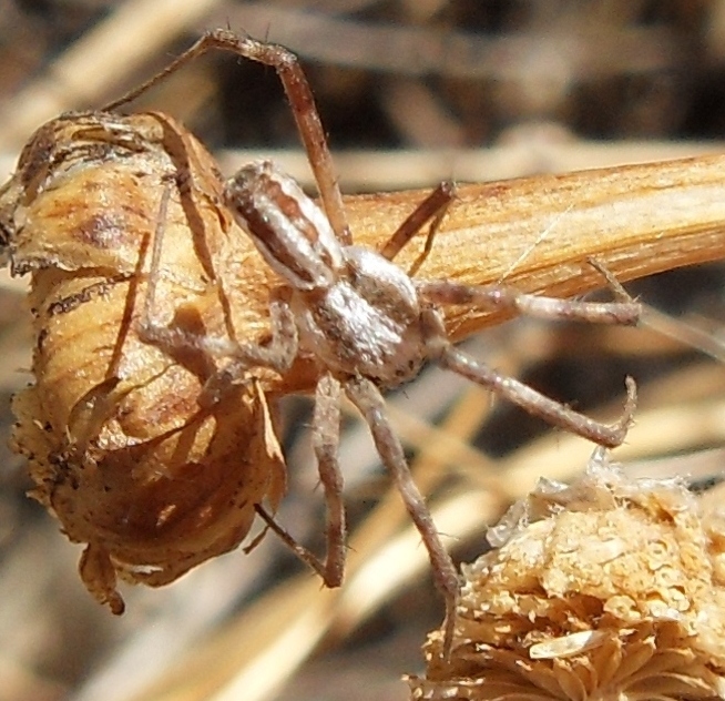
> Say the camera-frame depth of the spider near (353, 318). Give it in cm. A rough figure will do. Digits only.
4
